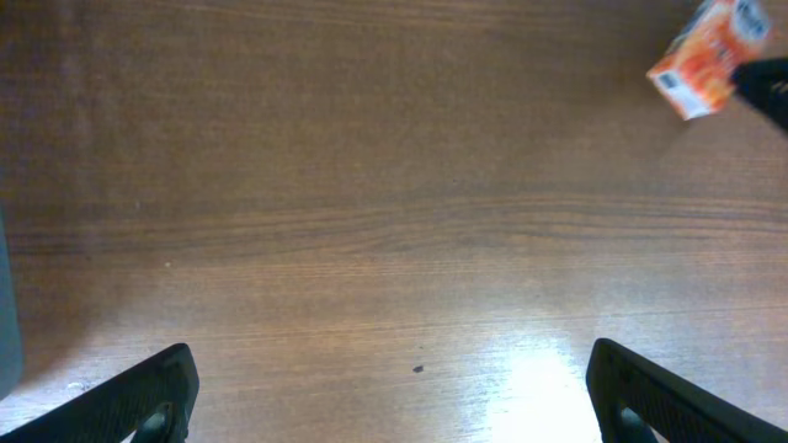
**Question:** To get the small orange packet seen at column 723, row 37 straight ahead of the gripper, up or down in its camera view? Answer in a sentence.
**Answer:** Shift up.

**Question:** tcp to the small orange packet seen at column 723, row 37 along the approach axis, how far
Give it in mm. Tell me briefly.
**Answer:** Roughly 263 millimeters ahead of the tips.

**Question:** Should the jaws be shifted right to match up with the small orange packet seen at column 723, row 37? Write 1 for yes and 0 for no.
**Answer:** 1

